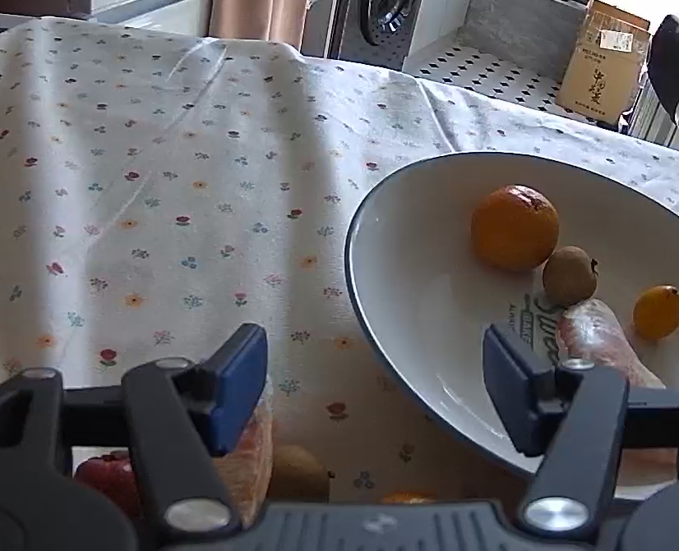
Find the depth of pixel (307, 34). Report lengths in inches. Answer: Approx. 59.1 in.
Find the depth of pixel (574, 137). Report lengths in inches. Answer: Approx. 16.9 in.
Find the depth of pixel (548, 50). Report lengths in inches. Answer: Approx. 96.0 in.
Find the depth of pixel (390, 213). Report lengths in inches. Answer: Approx. 10.3 in.
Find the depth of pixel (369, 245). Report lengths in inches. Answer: Approx. 9.6 in.
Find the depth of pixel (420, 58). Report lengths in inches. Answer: Approx. 88.1 in.
